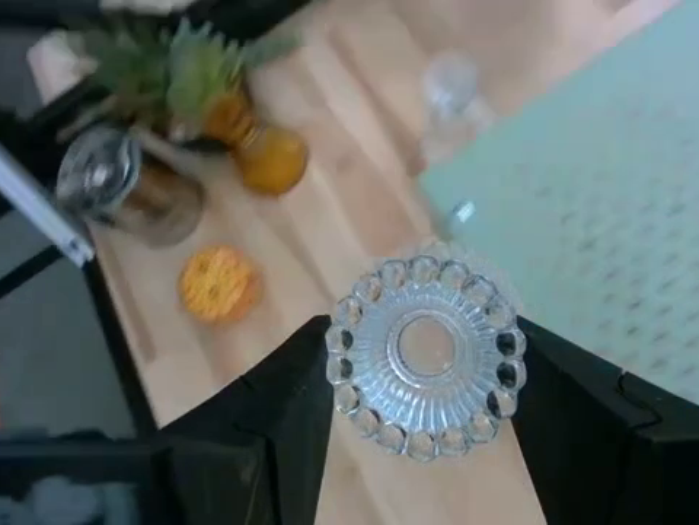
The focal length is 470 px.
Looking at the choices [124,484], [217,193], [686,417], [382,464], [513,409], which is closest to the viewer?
[124,484]

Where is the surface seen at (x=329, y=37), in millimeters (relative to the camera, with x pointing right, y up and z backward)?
(-19, 220, -464)

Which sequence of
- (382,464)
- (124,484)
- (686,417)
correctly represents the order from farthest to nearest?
(382,464) → (686,417) → (124,484)

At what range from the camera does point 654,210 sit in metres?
0.198

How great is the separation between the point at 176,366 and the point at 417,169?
0.268m

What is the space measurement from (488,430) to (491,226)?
145mm

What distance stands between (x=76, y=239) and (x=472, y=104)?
39.3 cm

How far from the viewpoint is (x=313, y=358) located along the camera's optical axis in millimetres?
84

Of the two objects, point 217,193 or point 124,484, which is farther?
point 217,193

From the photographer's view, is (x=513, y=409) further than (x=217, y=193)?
No

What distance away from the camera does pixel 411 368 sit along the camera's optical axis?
9.3 centimetres

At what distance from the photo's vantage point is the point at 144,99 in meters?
0.399

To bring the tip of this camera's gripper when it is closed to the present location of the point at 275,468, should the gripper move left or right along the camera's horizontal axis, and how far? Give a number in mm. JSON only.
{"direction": "left", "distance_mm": 27}

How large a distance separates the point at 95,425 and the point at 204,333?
0.127 metres

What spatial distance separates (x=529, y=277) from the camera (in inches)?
8.12

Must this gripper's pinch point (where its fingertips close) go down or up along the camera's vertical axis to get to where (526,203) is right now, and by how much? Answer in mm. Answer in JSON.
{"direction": "up", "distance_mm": 46}

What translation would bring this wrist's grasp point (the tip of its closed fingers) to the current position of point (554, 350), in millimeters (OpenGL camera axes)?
(19, 3, 24)

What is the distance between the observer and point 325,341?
0.091 metres

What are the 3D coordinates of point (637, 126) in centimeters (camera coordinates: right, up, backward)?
(13.3, 6.3, -20.9)

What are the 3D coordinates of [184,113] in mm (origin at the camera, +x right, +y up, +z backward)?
(-136, 124, -401)

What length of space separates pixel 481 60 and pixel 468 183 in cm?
24.0

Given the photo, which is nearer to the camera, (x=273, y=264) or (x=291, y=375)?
(x=291, y=375)

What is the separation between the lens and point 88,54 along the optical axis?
37.8 cm

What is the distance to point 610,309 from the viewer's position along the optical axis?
0.635ft

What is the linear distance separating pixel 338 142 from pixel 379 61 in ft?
0.287

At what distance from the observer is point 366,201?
0.408m

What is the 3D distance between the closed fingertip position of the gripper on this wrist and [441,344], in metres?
0.015
